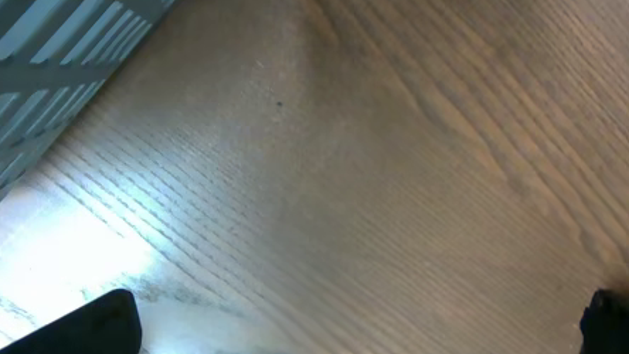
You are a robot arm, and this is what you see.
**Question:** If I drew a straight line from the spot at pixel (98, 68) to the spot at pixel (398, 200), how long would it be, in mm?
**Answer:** 201 mm

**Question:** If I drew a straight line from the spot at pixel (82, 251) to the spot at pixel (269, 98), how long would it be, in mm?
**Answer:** 149 mm

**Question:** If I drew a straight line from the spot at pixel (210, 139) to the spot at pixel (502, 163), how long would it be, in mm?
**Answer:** 207 mm

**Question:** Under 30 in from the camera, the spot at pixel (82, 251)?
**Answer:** yes

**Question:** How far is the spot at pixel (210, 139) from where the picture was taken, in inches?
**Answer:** 11.7 in

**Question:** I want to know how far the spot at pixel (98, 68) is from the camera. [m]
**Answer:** 0.233 m

